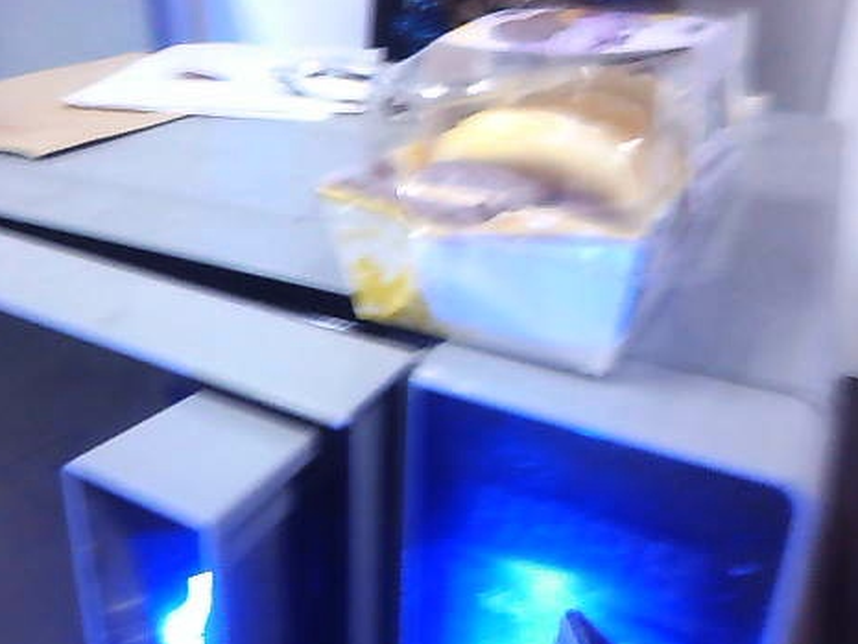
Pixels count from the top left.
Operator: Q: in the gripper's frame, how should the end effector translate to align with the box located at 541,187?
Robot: 5.0 cm right / 0.9 cm up
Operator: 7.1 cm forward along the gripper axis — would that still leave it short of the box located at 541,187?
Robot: yep
